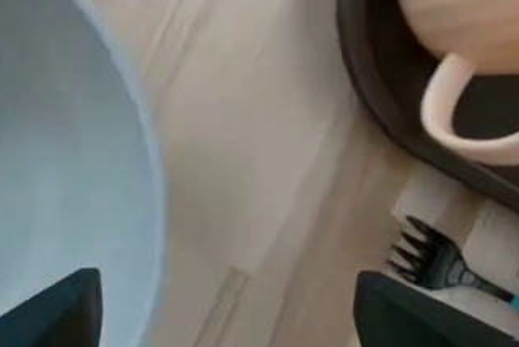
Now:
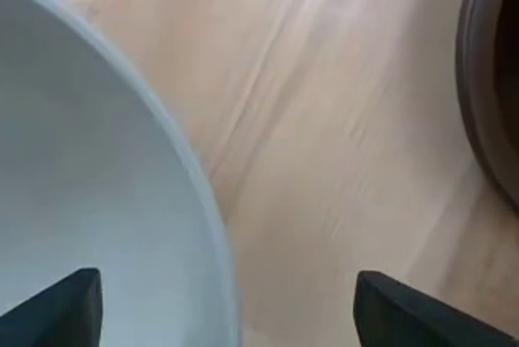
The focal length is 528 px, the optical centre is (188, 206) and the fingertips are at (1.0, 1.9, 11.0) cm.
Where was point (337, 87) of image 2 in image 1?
[241, 21]
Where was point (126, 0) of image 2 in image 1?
out of view
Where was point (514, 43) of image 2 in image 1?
out of view
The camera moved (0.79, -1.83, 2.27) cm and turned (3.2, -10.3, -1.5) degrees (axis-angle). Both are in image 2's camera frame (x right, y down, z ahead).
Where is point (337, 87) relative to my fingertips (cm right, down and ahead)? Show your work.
Same point in image 1: (241, 21)
Lens distortion: small
Corrected for the turn = (241, 21) rotated by (-3.2, 10.3, 1.5) degrees = (342, 50)
Shift in y = 50 − 87 = -37 px
Pixels from centre = 50 − 206 = -156 px
Depth = (focal length × move down − pixels from centre × move ahead) ÷ shift = (528 × (-1.83) − (-156) × 2.27) ÷ (-37) = (-966.24 − (-354.12)) ÷ (-37) = -612.12 ÷ (-37) = 16.5 cm
Right of the camera = (x − centre x) × depth ÷ focal length = (337 − 188) × 16.5 ÷ 528 = 4.7 cm
Down from the camera = (y − centre y) × depth ÷ focal length = (87 − 206) × 16.5 ÷ 528 = -3.7 cm
Offset = (right, down, depth) − fingertips = (4.7, -3.7, 16.5) − (1.0, 1.9, 11.0) = (3.7, -5.6, 5.5) cm
Between the fingers? no
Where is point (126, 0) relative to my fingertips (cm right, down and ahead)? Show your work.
Same point in image 1: out of view, so can't triangulate
Depth ≈ 16.6 cm
Right of the camera = (x − centre x) × depth ÷ focal length = (126 − 188) × 16.6 ÷ 528 = -1.9 cm
Down from the camera = (y − centre y) × depth ÷ focal length = (0 − 206) × 16.6 ÷ 528 = -6.5 cm
Offset = (right, down, depth) − fingertips = (-1.9, -6.5, 16.6) − (1.0, 1.9, 11.0) = (-2.9, -8.4, 5.6) cm
Between the fingers? no
